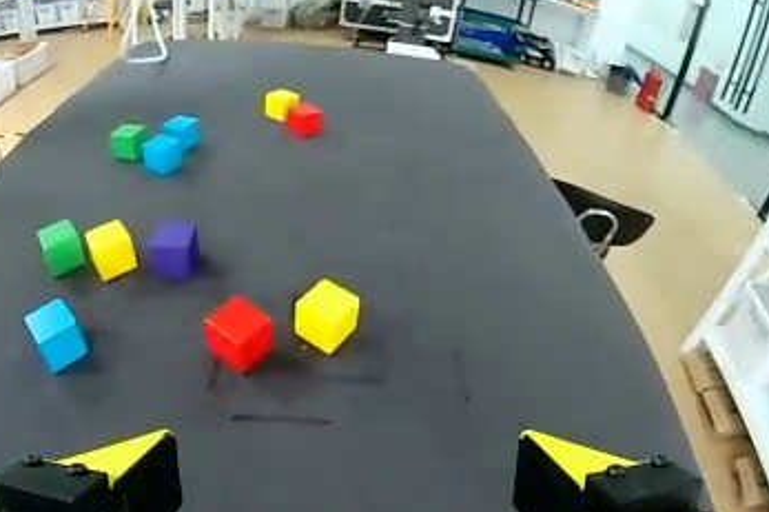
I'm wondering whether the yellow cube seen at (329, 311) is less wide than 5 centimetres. yes
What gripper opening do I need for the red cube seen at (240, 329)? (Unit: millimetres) approx. 43 millimetres
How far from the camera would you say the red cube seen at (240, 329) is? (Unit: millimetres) approx. 271 millimetres
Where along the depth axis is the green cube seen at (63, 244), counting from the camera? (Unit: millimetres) approx. 306 millimetres
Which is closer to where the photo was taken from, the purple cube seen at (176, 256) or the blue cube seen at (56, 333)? the blue cube
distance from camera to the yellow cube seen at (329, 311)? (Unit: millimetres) approx. 292 millimetres
